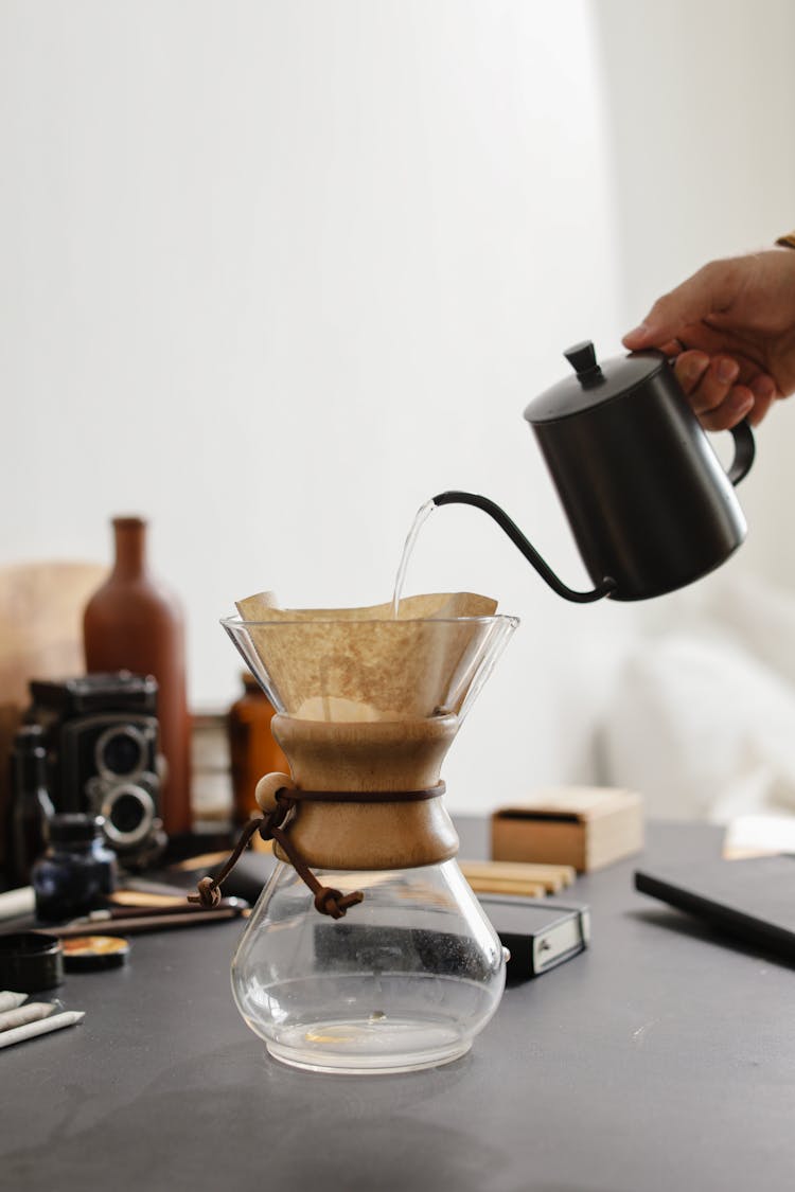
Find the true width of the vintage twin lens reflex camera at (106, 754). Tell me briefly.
My estimate is 0.074 m.
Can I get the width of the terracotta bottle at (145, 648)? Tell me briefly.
0.070 m or so.
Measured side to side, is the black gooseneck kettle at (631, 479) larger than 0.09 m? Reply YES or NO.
YES.
